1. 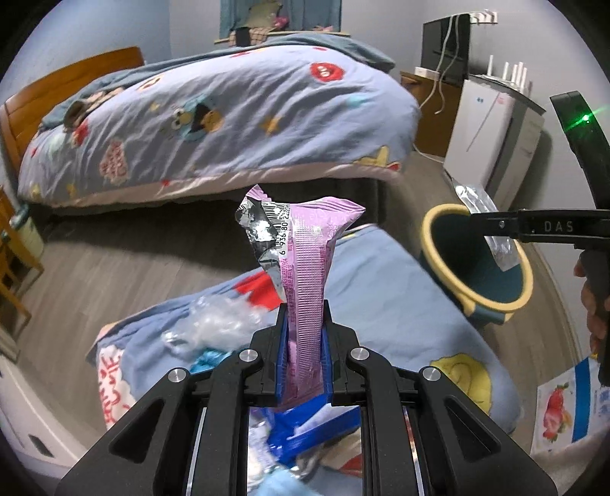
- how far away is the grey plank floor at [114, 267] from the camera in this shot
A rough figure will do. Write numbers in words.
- Sixty-two centimetres
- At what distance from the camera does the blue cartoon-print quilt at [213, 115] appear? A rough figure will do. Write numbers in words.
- Forty-five centimetres
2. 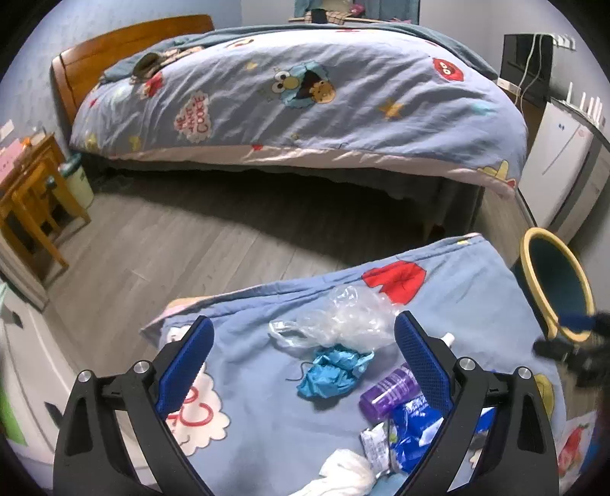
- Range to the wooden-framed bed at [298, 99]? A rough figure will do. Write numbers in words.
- Forty-four centimetres
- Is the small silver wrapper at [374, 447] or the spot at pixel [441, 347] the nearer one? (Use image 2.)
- The spot at pixel [441, 347]
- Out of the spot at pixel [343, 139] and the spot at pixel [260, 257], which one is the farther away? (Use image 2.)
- The spot at pixel [260, 257]
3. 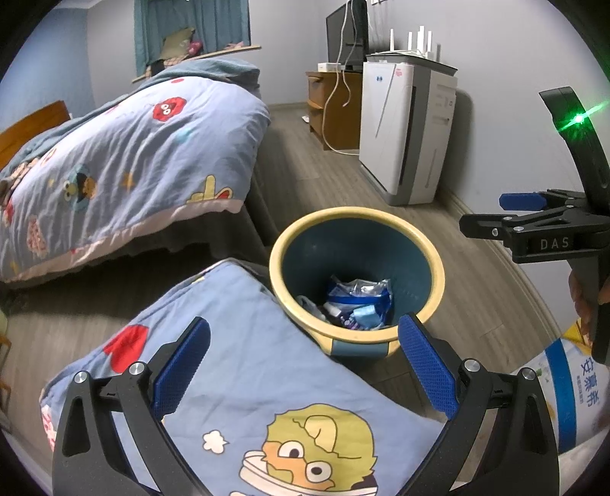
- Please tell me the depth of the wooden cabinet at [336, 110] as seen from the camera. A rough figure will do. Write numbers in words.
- One hundred sixteen centimetres
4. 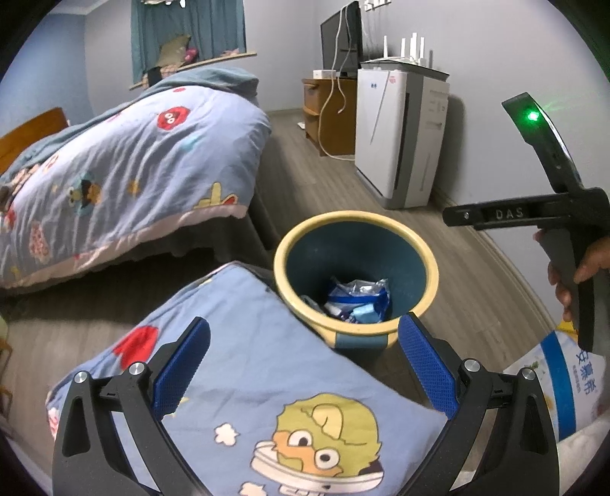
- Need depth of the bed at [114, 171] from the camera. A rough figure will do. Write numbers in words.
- Thirty-nine centimetres
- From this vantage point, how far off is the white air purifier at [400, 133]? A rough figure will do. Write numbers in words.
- Seventy-one centimetres
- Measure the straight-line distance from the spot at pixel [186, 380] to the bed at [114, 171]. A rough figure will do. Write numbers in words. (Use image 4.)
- Fifty-five centimetres
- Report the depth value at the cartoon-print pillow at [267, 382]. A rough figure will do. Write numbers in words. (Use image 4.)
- Twenty-five centimetres
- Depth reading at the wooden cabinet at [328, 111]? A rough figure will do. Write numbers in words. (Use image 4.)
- One hundred seventeen centimetres
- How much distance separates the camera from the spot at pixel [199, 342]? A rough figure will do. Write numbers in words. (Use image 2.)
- Nine centimetres
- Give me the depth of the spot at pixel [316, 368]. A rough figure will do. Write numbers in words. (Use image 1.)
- Ten centimetres
